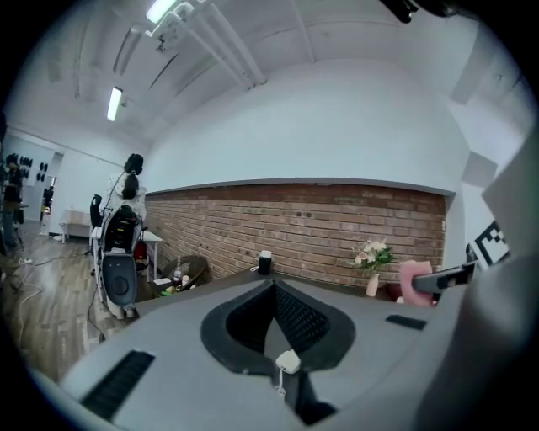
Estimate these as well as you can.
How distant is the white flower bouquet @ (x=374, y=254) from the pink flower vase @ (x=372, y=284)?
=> 194 millimetres
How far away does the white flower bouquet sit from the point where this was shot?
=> 533 millimetres
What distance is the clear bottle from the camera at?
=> 1026 millimetres
